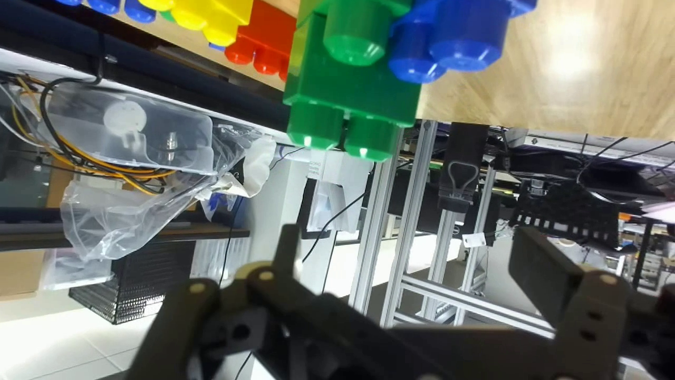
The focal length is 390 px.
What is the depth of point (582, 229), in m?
1.486
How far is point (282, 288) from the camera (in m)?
0.109
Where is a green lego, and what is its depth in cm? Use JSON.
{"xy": [334, 88], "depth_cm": 18.2}
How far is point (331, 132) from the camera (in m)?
0.191
